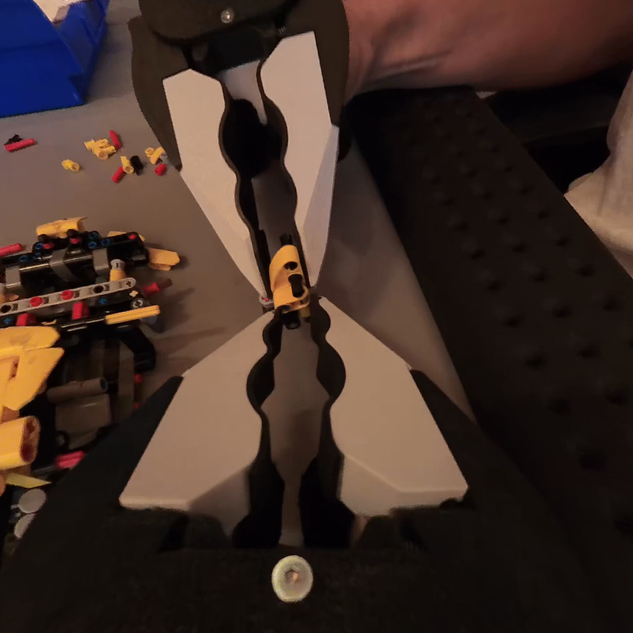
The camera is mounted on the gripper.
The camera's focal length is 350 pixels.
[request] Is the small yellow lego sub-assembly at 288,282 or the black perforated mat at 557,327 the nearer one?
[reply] small yellow lego sub-assembly
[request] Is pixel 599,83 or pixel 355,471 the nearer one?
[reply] pixel 355,471
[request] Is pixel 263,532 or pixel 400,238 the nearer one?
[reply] pixel 263,532
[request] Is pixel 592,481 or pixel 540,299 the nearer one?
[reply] pixel 592,481
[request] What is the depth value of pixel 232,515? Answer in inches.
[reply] 2.6
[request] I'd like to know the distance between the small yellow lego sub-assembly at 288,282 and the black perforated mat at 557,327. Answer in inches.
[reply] 5.0
